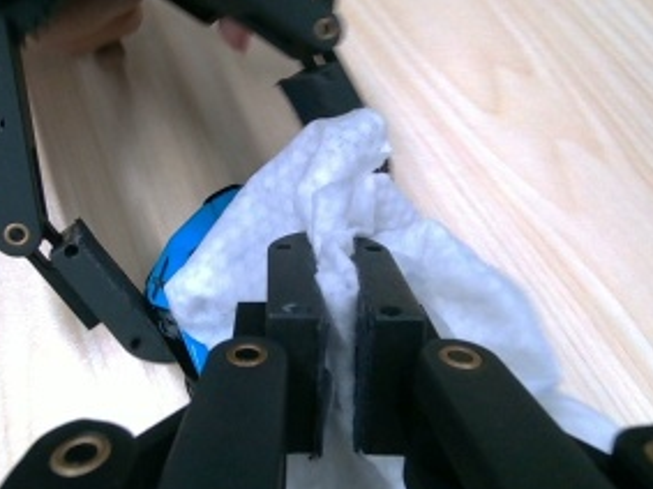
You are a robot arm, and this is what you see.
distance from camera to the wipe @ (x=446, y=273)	88 millimeters
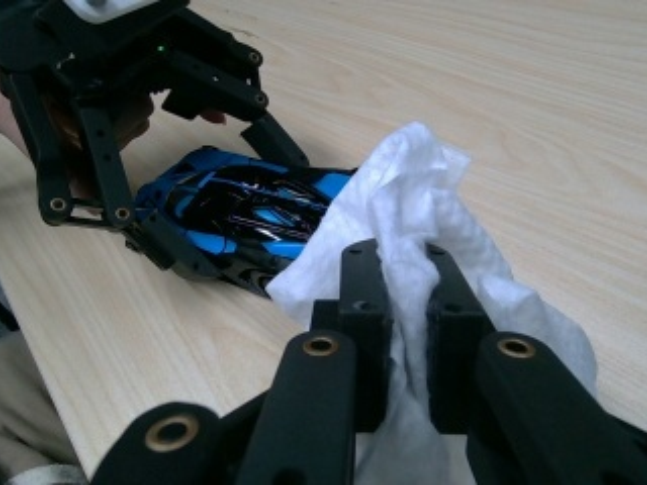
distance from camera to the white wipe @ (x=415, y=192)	103 millimeters
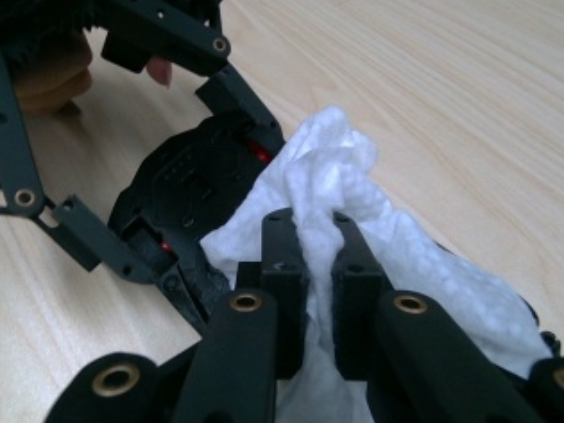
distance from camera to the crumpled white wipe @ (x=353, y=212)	97 millimeters
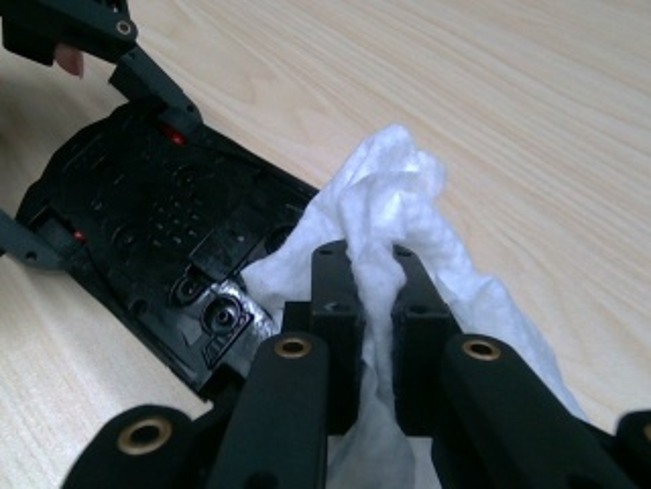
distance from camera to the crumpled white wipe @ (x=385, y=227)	88 millimeters
